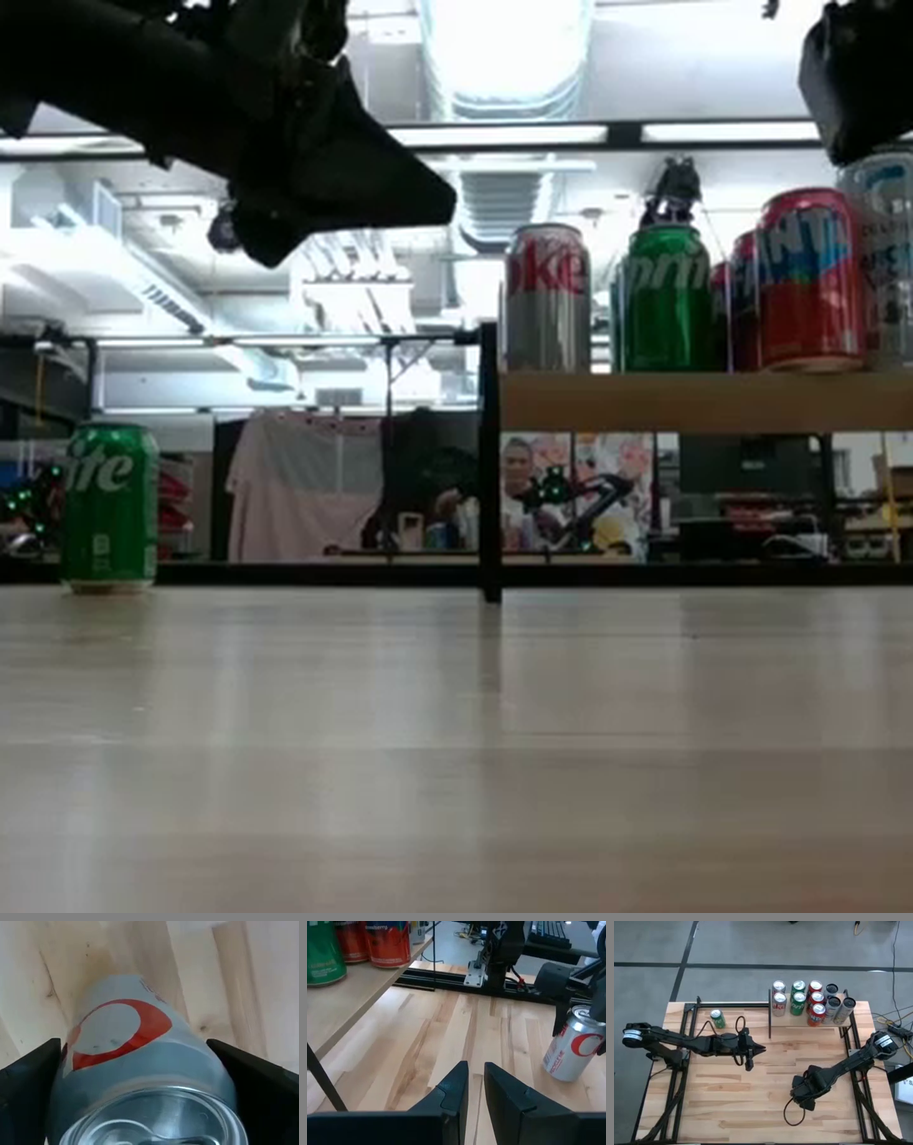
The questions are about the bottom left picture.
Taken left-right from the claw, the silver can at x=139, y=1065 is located 0.5 cm to the left.
